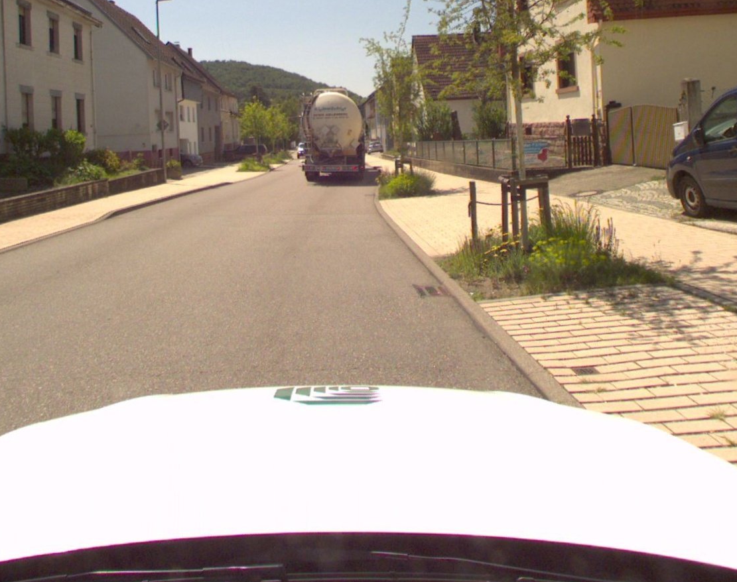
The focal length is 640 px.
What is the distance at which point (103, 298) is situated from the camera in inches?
268

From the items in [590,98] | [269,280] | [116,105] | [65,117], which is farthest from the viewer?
[116,105]

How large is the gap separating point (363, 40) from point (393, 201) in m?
5.61

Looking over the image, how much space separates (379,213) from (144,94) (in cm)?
2686

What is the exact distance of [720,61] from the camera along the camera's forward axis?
58.5 feet

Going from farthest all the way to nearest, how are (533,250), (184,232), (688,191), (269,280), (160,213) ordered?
1. (160,213)
2. (184,232)
3. (688,191)
4. (269,280)
5. (533,250)

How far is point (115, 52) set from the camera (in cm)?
3548

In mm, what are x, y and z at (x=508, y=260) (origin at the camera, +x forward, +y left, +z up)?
(7200, -1479, 366)

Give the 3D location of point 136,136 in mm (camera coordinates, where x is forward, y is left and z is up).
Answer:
(36753, 14060, 8983)

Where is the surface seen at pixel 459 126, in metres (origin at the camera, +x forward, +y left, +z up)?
(40.66, -5.76, 10.37)

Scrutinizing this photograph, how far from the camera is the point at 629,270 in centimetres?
684

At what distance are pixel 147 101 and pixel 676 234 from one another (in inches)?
1337

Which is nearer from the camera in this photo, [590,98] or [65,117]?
[590,98]

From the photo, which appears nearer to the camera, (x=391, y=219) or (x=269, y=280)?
(x=269, y=280)

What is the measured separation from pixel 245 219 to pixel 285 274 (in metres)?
6.90

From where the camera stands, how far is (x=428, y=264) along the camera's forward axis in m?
8.42

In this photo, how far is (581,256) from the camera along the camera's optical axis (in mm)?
6838

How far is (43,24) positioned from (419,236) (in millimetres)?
19056

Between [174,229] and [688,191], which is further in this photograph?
[174,229]

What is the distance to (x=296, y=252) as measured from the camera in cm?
959

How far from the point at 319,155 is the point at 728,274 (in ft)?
67.8

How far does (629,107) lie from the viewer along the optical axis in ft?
54.4

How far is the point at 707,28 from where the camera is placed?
17.6m
